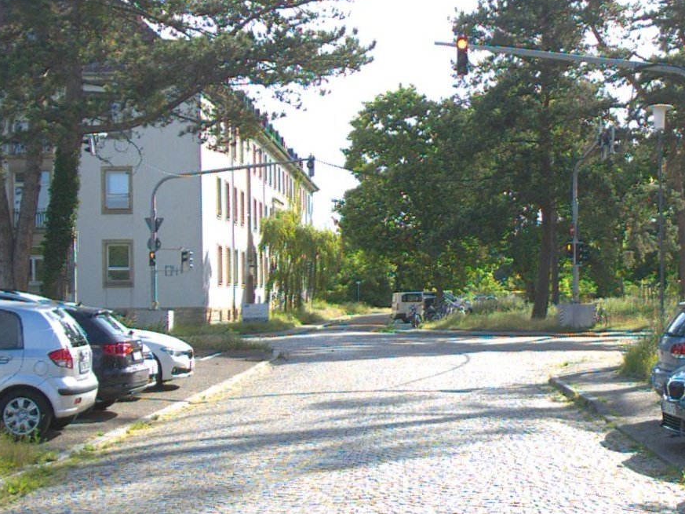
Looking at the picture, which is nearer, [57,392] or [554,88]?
[57,392]

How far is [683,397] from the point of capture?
483 inches

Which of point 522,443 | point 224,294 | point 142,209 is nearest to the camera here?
point 522,443

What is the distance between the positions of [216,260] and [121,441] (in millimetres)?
52803

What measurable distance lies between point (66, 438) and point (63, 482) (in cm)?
329

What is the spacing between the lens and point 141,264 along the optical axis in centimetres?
6375

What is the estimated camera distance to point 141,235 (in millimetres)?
63764

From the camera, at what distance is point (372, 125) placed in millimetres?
74877

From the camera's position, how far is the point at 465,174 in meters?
58.3

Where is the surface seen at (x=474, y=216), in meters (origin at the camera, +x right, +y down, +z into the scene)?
(5.90, -1.73, 56.60)

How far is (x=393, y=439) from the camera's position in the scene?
13.4m

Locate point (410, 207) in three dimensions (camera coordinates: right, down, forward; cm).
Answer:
(372, -256, 6928)

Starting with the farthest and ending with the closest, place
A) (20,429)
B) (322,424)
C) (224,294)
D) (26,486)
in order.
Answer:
(224,294)
(322,424)
(20,429)
(26,486)

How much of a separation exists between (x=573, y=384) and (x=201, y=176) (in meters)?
44.5

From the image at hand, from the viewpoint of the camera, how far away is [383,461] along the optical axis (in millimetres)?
11760

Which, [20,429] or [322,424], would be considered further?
[322,424]

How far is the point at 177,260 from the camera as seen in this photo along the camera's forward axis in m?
63.6

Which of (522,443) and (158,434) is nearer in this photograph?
(522,443)

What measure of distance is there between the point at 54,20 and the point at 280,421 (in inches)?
761

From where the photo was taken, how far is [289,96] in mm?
36247

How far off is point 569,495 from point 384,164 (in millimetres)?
65528

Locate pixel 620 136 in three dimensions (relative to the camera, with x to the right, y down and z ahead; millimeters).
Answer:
(10887, -4531, 49168)

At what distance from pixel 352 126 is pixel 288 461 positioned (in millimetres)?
63976
